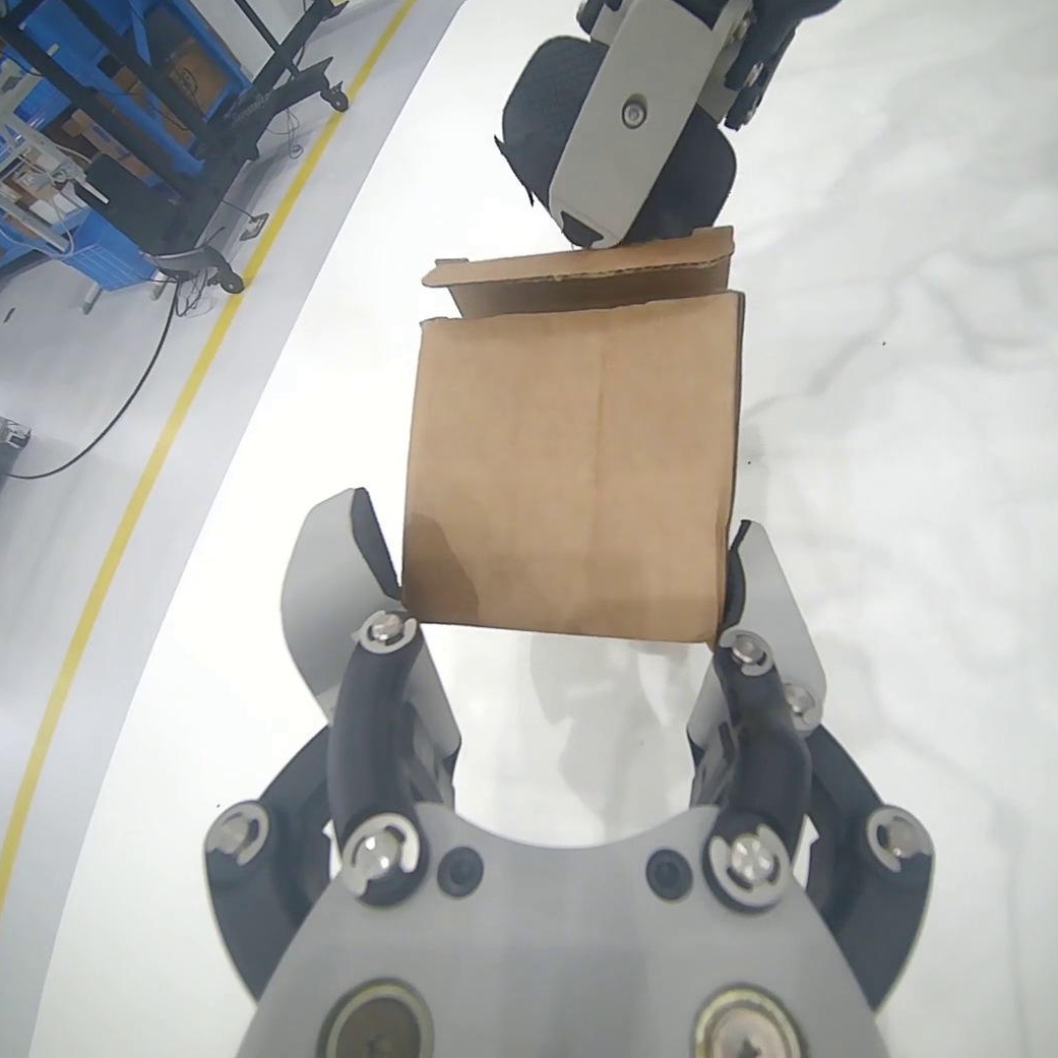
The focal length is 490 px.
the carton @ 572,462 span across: 80 mm
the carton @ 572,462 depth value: 117 mm
